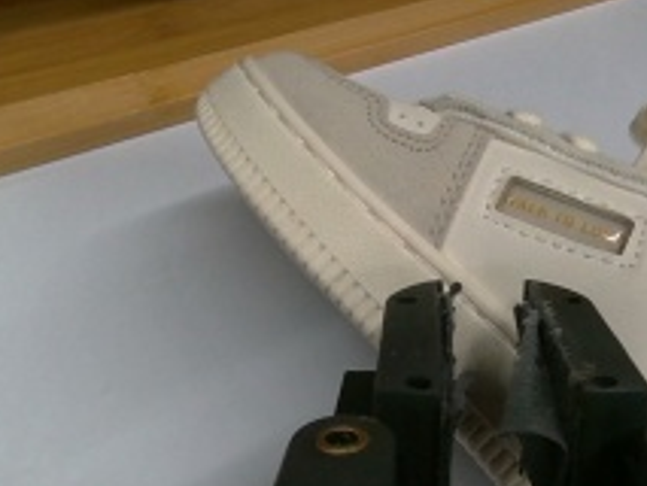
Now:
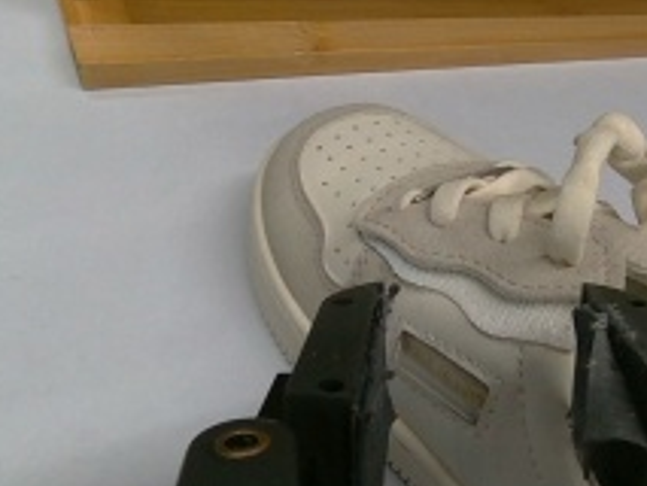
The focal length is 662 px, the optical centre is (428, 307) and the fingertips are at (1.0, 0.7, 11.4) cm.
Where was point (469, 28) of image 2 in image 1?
[331, 35]
